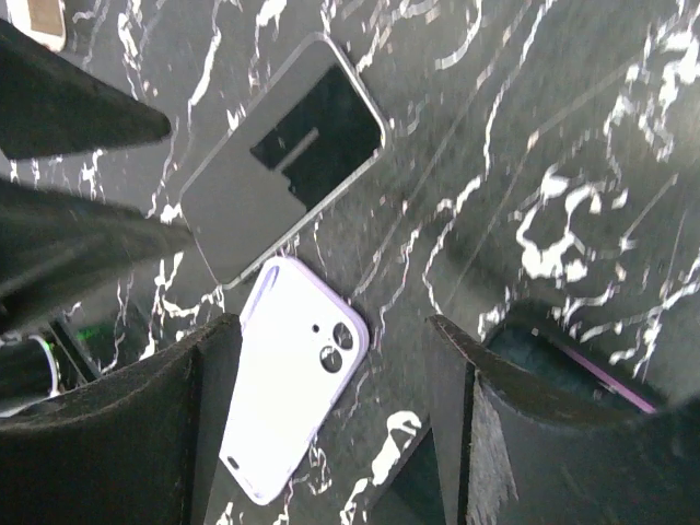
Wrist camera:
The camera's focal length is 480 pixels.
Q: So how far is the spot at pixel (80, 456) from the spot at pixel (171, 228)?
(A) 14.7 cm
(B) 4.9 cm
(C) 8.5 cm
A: (A) 14.7 cm
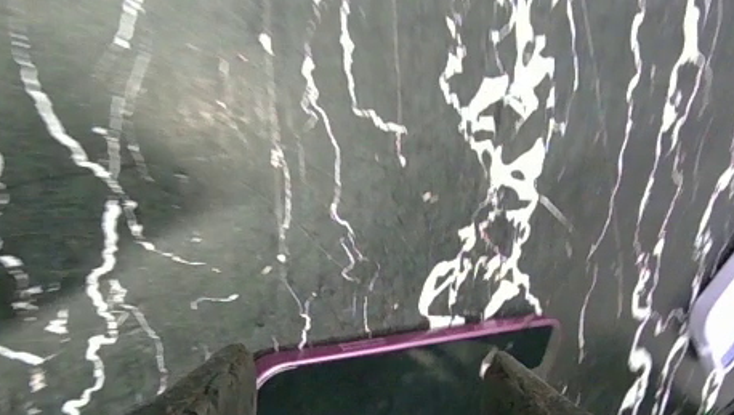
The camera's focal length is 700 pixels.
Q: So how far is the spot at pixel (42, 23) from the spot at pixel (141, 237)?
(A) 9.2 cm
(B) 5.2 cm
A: (B) 5.2 cm
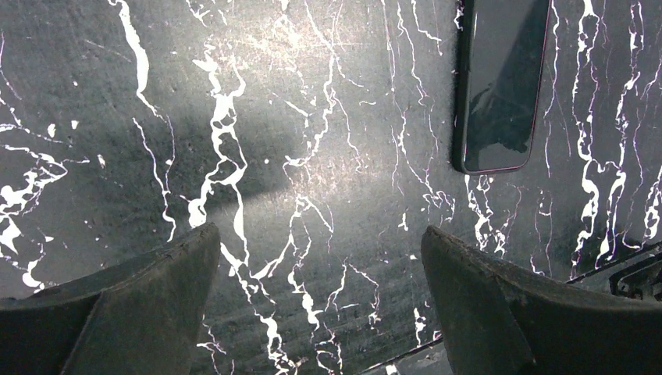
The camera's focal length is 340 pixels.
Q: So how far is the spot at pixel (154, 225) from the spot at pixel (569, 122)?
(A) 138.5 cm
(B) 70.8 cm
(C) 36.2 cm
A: (C) 36.2 cm
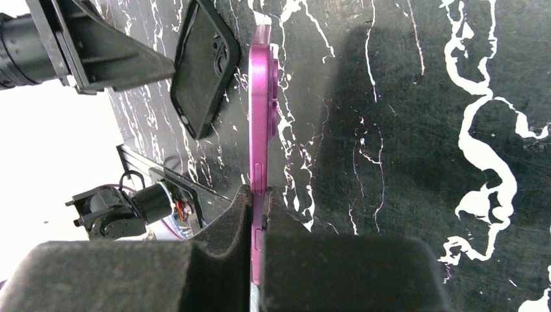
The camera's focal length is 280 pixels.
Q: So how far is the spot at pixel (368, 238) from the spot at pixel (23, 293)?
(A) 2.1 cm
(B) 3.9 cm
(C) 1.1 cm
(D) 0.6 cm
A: (B) 3.9 cm
